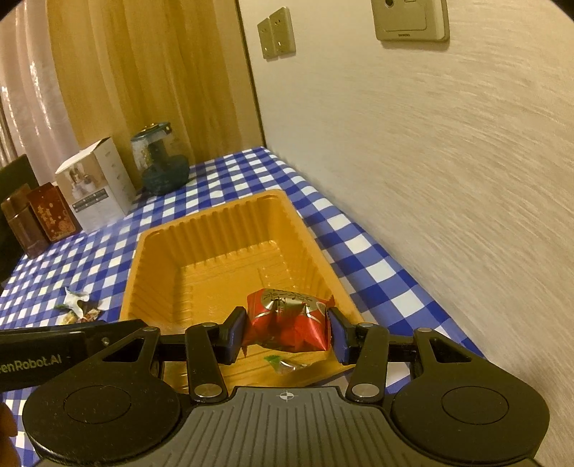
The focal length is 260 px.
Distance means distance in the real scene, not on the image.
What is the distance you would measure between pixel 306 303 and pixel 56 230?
751 millimetres

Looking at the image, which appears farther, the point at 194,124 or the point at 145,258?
the point at 194,124

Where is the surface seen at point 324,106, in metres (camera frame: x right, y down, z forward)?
(0.057, -0.205, 0.349)

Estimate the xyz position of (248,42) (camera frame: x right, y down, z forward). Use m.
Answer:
(-0.095, -0.525, 0.536)

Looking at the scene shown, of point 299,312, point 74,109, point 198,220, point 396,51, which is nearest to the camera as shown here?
point 299,312

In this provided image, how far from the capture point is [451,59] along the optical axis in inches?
5.23

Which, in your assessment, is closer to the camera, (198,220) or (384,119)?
(384,119)

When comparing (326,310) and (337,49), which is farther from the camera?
(337,49)

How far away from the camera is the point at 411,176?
24.0 centimetres

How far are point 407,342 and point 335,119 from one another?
329 mm

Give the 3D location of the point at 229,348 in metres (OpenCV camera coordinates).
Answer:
(-0.020, 0.037, 0.092)

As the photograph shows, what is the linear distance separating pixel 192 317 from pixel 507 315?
329 mm

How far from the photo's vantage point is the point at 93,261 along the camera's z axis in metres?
0.442

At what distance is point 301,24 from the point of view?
0.293m

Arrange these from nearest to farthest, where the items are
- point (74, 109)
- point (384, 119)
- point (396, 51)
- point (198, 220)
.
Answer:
1. point (396, 51)
2. point (384, 119)
3. point (198, 220)
4. point (74, 109)

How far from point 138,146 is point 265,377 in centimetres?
55.2

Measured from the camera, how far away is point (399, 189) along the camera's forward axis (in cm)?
26.6

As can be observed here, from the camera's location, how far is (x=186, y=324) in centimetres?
29.3

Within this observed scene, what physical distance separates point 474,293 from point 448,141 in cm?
13.6

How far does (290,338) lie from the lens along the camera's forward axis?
0.128m

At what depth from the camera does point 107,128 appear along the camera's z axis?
21.24 inches

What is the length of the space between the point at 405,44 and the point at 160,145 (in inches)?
21.24

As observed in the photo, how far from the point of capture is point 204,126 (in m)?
0.649
